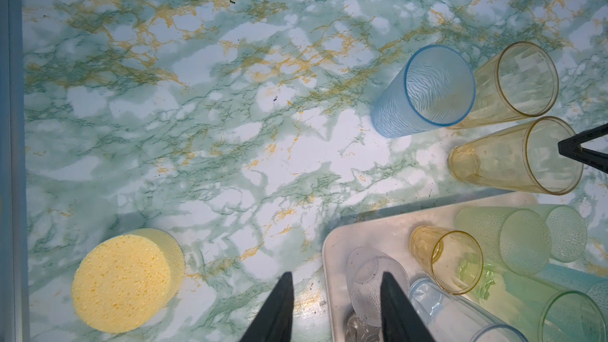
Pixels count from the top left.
Question: Which way, right or left, should the robot turn its wrist to bring the yellow sponge to the middle of the picture?
(A) left (B) right
Answer: (A) left

Question: Which direction in the camera image, left or right, would you advise sending the gripper so it ends up nearer the yellow sponge?
(A) left (B) right
Answer: (A) left

